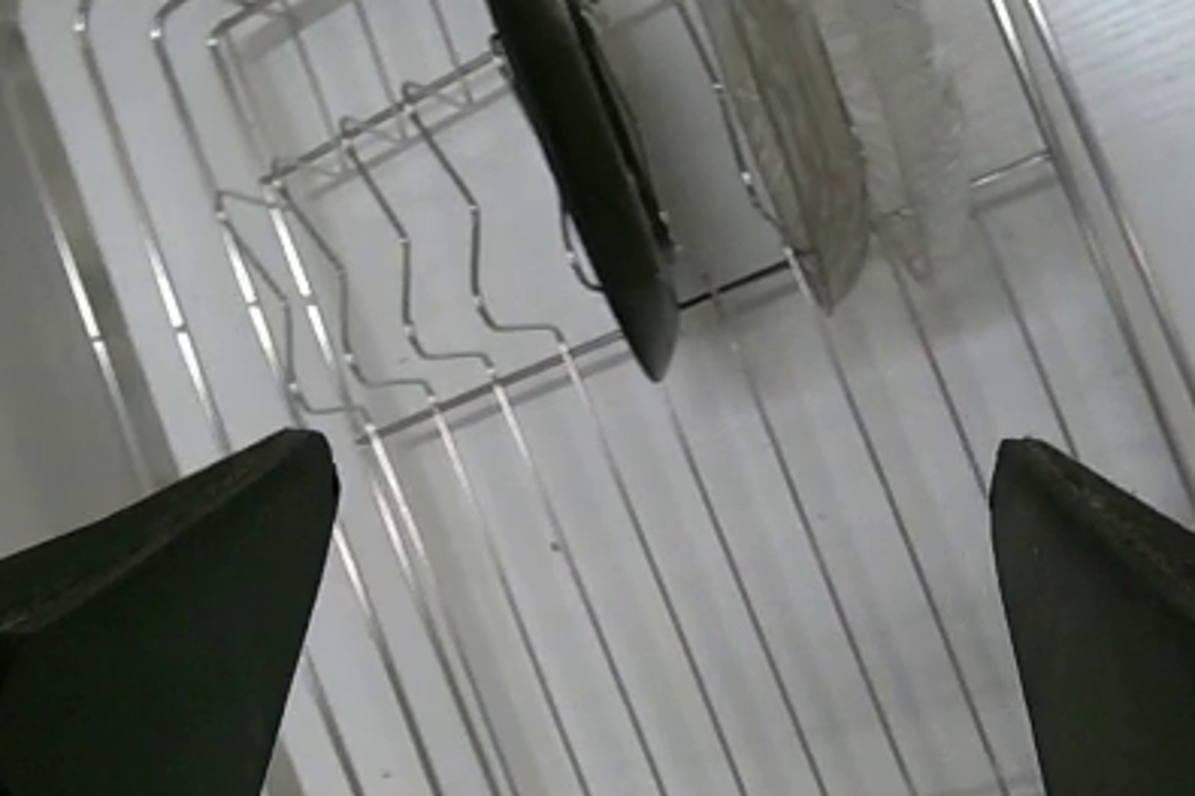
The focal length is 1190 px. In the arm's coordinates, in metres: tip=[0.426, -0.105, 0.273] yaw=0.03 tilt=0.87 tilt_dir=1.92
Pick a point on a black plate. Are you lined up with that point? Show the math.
Black plate: pixel (570, 98)
Where the gripper would land if lowered vertically: (963, 324)
Error right in the image ≈ -0.075 m
Error up in the image ≈ 0.062 m
Image right, in the arm's axes = (cos(yaw), sin(yaw)) = (cos(0.03), sin(0.03)) = (1.000, 0.030)
Image up, in the arm's axes = (-sin(yaw), cos(yaw)) = (-0.030, 1.000)
Move = error right * image right + error up * image up = -0.075 * (1.000, 0.030) + 0.062 * (-0.030, 1.000) = (-0.077, 0.060) m
Target = tip + move = (0.426, -0.105) + (-0.077, 0.060) = (0.349, -0.045) m
Distance to move = sqrt((-0.077)^2 + 0.060^2) = 0.098 m
Lined up (within 0.02 m)? 0.098 >= 0.02, so no
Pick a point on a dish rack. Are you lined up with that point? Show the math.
Dish rack: pixel (682, 643)
Where the gripper would land if lowered vertically: (963, 324)
Error right in the image ≈ -0.102 m
Error up in the image ≈ -0.121 m
Image right, in the arm's axes = (cos(yaw), sin(yaw)) = (cos(0.03), sin(0.03)) = (1.000, 0.030)
Image up, in the arm's axes = (-sin(yaw), cos(yaw)) = (-0.030, 1.000)
Move = error right * image right + error up * image up = -0.102 * (1.000, 0.030) + (-0.121) * (-0.030, 1.000) = (-0.098, -0.124) m
Target = tip + move = (0.426, -0.105) + (-0.098, -0.124) = (0.328, -0.229) m
Distance to move = sqrt((-0.098)^2 + (-0.124)^2) = 0.158 m
Lined up (within 0.02 m)? 0.158 >= 0.02, so no
